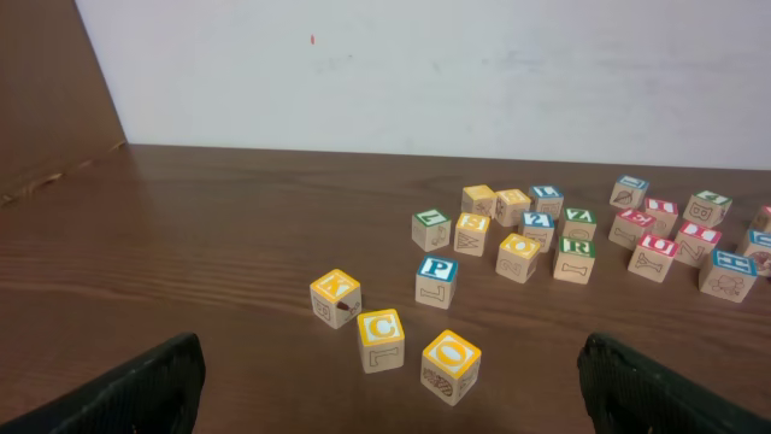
Operator: Measure how far the cube at (x=451, y=362) sits above or below the gripper's centerline in the wrist view.
Robot: 12.3 cm down
Operator: How far laterally do the gripper fingers have to travel to be aligned with the cube at (x=451, y=362)?
Robot: 4.1 cm right
Operator: How far should the end effector advance along its axis to be level with the cube at (x=451, y=362)?
Robot: 11.5 cm
